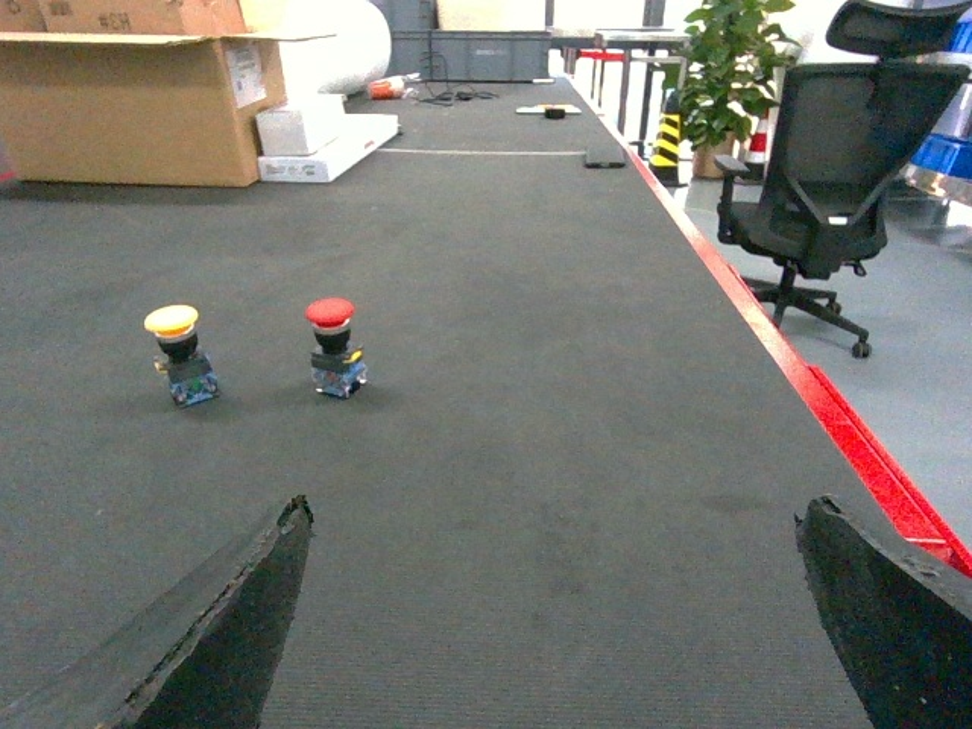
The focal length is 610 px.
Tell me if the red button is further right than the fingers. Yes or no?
no
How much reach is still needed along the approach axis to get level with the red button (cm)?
37.0 cm
